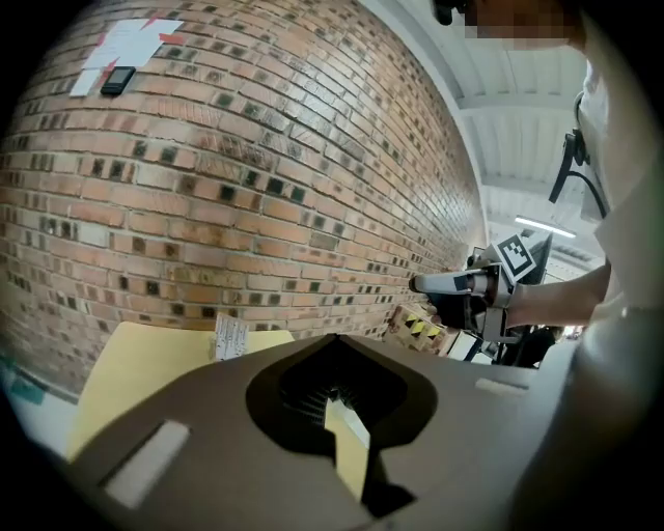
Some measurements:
- distance camera to the spot at pixel x=466, y=325: 19.9 cm
- distance camera to the spot at pixel x=438, y=286: 19.8 cm
- distance camera to the spot at pixel x=214, y=149: 29.3 cm
- distance camera to the spot at pixel x=414, y=343: 88.3 cm
- distance camera to the spot at pixel x=436, y=167: 85.2 cm
- distance camera to the spot at pixel x=224, y=223: 37.1 cm
